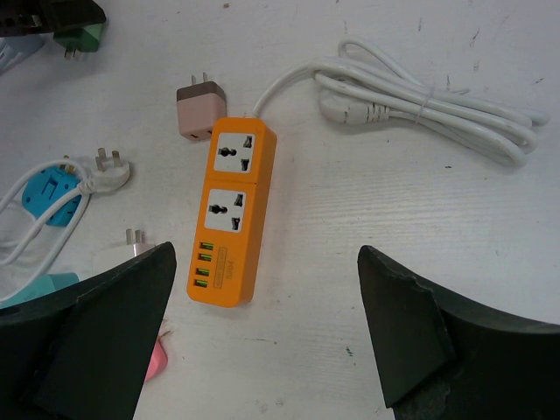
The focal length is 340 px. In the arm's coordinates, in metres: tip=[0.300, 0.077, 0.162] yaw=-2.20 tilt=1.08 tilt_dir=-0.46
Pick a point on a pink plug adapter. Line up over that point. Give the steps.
Pink plug adapter: pixel (201, 102)
Going straight down, the gripper lands at: (324, 263)
Gap right in the picture ≈ -0.103 m
Gap up in the picture ≈ 0.144 m
Picture right, in the arm's axes = (cos(yaw), sin(yaw)) = (cos(-2.20), sin(-2.20)) = (-0.589, -0.808)
Picture up, in the arm's axes = (-sin(yaw), cos(yaw)) = (0.808, -0.589)
Move = gap right · picture right + gap up · picture up = -0.103 · (-0.589, -0.808) + 0.144 · (0.808, -0.589) = (0.177, -0.002) m
Goal = tip + move = (0.300, 0.077) + (0.177, -0.002) = (0.477, 0.075) m
Distance to move = √(0.177² + (-0.002)²) = 0.177 m
Lined up before the move (within 0.02 m)? 0.177 ≥ 0.02, so no
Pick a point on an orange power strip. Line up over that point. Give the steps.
Orange power strip: pixel (226, 249)
Going straight down, the gripper lands at: (324, 263)
Gap right in the picture ≈ -0.074 m
Gap up in the picture ≈ 0.010 m
Picture right, in the arm's axes = (cos(yaw), sin(yaw)) = (cos(-2.20), sin(-2.20)) = (-0.589, -0.808)
Picture up, in the arm's axes = (-sin(yaw), cos(yaw)) = (0.808, -0.589)
Move = gap right · picture right + gap up · picture up = -0.074 · (-0.589, -0.808) + 0.010 · (0.808, -0.589) = (0.052, 0.054) m
Goal = tip + move = (0.300, 0.077) + (0.052, 0.054) = (0.352, 0.131) m
Distance to move = √(0.052² + 0.054²) = 0.075 m
Lined up before the move (within 0.02 m)? 0.075 ≥ 0.02, so no
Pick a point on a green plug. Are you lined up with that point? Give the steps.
Green plug: pixel (82, 39)
Going straight down, the gripper lands at: (324, 263)
Gap right in the picture ≈ -0.256 m
Gap up in the picture ≈ 0.241 m
Picture right, in the arm's axes = (cos(yaw), sin(yaw)) = (cos(-2.20), sin(-2.20)) = (-0.589, -0.808)
Picture up, in the arm's axes = (-sin(yaw), cos(yaw)) = (0.808, -0.589)
Move = gap right · picture right + gap up · picture up = -0.256 · (-0.589, -0.808) + 0.241 · (0.808, -0.589) = (0.346, 0.065) m
Goal = tip + move = (0.300, 0.077) + (0.346, 0.065) = (0.646, 0.142) m
Distance to move = √(0.346² + 0.065²) = 0.352 m
Lined up (within 0.02 m)? 0.352 ≥ 0.02, so no
